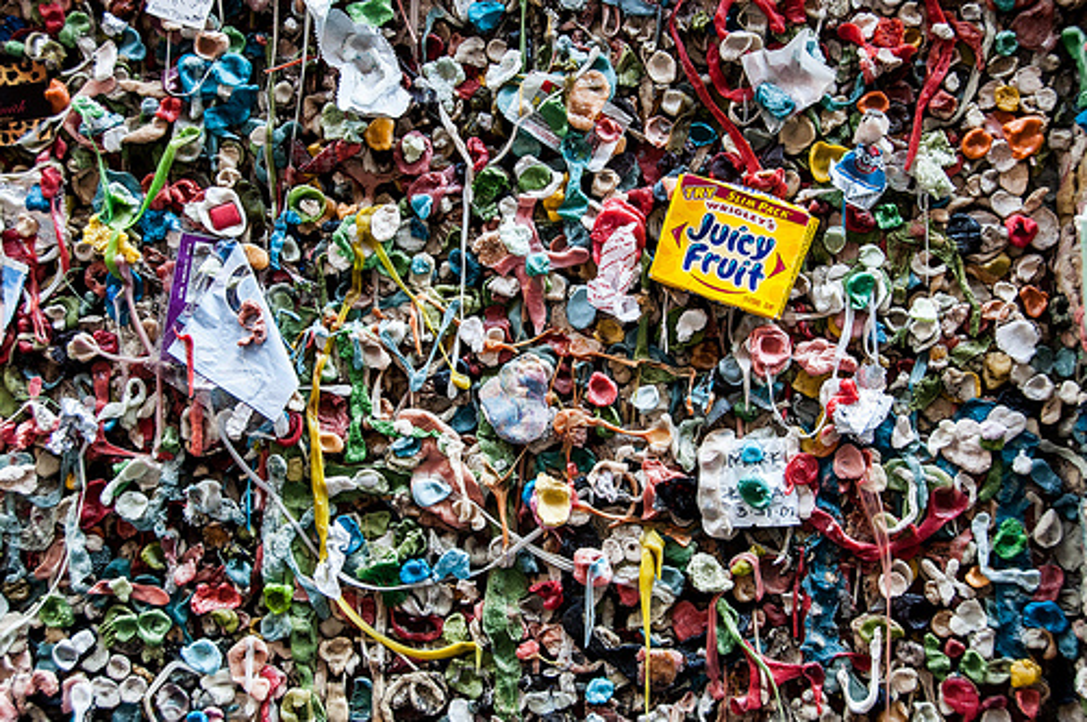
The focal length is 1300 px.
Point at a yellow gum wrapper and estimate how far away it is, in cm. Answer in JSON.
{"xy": [731, 244], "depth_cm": 78.2}
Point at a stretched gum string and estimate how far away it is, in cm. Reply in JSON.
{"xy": [316, 407], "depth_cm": 79.9}
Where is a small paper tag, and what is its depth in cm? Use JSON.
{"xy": [740, 472], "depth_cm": 78.5}
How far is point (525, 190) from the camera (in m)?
0.800
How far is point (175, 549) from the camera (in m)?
0.804
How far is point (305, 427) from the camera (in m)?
0.800
